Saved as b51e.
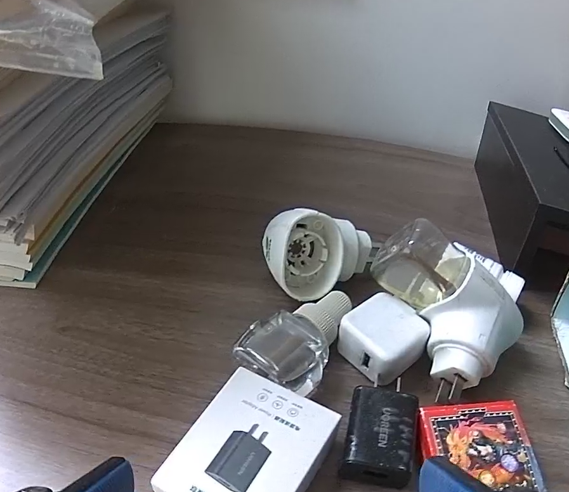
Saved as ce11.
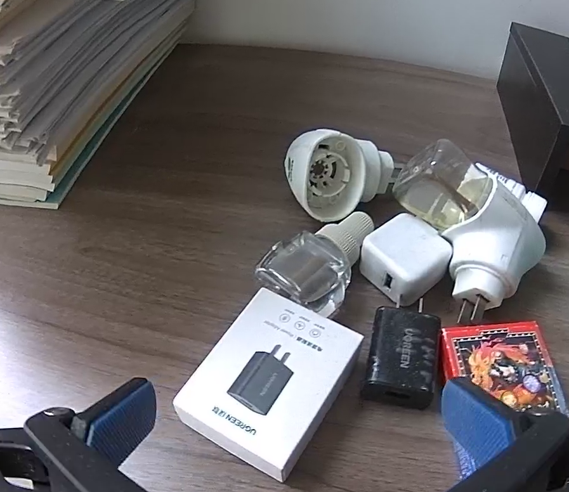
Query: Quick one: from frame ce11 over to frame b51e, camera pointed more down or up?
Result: up
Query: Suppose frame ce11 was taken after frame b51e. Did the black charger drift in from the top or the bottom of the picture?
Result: the bottom
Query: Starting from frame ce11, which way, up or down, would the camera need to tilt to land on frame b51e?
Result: up
